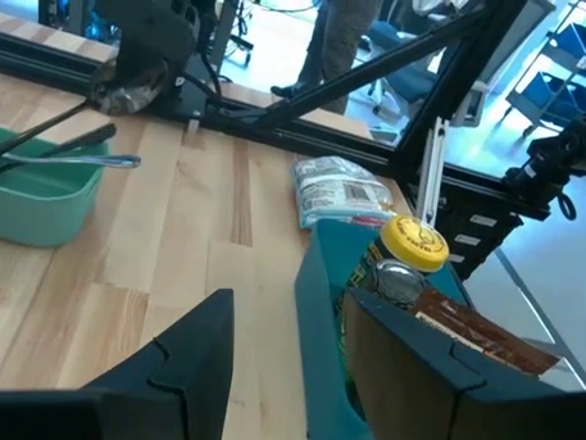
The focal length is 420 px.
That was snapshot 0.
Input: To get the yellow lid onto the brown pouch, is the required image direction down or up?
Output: down
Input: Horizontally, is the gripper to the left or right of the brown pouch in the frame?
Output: left
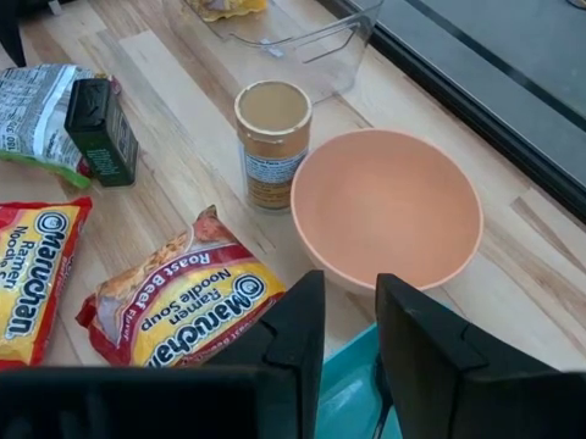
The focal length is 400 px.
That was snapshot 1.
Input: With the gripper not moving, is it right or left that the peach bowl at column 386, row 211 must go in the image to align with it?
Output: left
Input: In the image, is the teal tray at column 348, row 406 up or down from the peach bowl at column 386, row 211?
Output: down
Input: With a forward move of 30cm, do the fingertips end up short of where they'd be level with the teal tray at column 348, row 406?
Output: nope
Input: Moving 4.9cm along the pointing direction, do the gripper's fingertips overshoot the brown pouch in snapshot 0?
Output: nope
